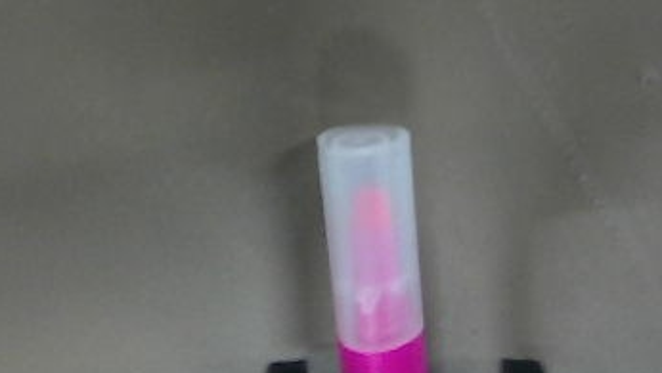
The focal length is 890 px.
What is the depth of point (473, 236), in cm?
15.7
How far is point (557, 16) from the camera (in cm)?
14.7
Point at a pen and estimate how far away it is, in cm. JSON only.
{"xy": [364, 159], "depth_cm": 14.6}
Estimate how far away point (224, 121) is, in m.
0.156
